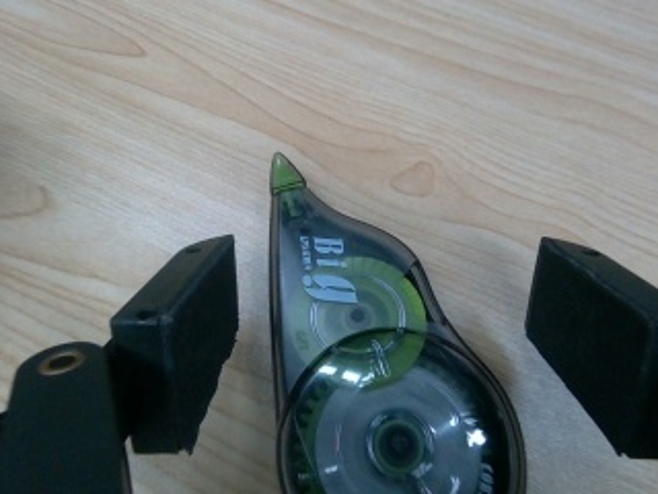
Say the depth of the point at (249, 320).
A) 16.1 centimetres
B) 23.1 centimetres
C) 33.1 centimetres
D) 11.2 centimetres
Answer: D
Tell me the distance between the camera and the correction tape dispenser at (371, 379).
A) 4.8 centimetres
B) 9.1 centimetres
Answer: B
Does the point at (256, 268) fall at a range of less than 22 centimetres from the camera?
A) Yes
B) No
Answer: A
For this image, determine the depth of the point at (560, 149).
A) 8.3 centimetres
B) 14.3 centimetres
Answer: B
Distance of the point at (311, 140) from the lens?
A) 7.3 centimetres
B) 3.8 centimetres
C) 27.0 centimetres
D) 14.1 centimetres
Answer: D
